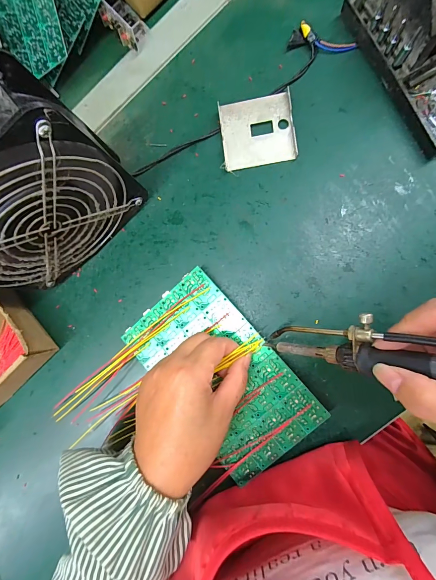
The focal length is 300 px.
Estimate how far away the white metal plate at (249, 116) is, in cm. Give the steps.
Edge pixels: (221, 136), (293, 123)
Real size ≈ 7.1 cm
Apparent size = sqrt((293 - 221)^2 + (136 - 123)^2) = 73 px
Distance = focal length * real size / apparent size = 300 * 7.1 / 73 = 29.2 cm
